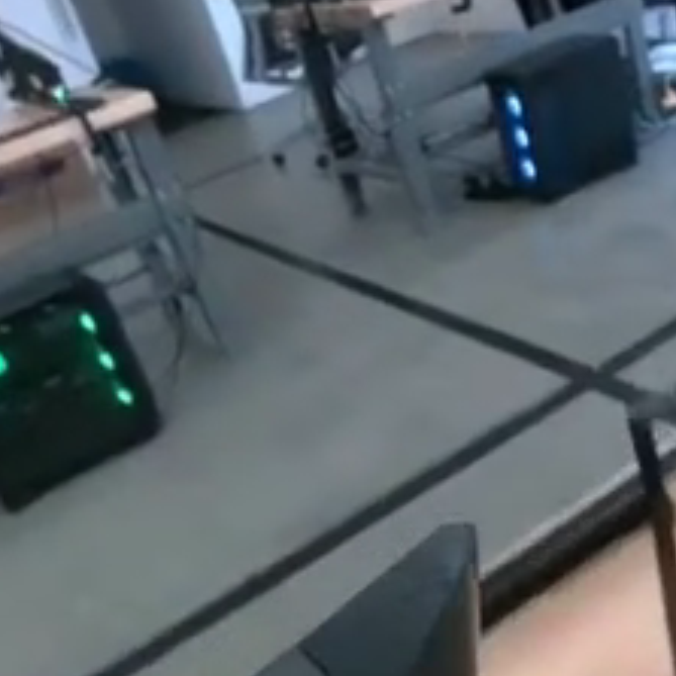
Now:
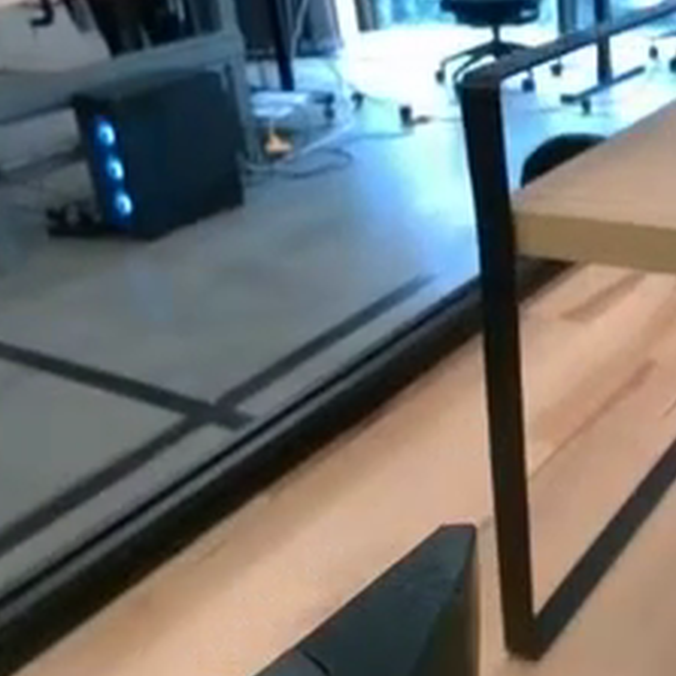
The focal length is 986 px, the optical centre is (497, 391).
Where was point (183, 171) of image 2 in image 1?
[579, 138]
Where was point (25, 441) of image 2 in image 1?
[439, 395]
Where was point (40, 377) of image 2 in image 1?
[453, 336]
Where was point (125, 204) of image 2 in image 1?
[529, 169]
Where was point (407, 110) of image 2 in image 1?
out of view
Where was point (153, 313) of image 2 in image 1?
[550, 276]
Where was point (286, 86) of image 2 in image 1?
out of view
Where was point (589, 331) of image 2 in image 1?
out of view
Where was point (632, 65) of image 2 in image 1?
out of view
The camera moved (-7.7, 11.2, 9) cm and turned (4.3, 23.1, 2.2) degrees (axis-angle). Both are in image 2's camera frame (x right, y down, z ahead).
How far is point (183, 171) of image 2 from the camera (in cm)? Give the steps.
Match in image 1: (579, 138)
Lens distortion: small
Corrected for the turn = (579, 138) rotated by (-4.3, -23.1, -2.2) degrees = (163, 210)
Disparity in y = 210 - 171 = 39 px
Pixels from centre = 210 - 391 = -181 px
Depth = (focal length · move down - pixels from centre · move ahead) / disparity = (986 · 11.2 - (-181) · 9) / 39 = (11043.2 - (-1629)) / 39 = 12672.2 / 39 = 324.9 cm
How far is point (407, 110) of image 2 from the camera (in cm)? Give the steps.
Match in image 1: out of view, so can't triangulate
Depth ≈ 456.8 cm
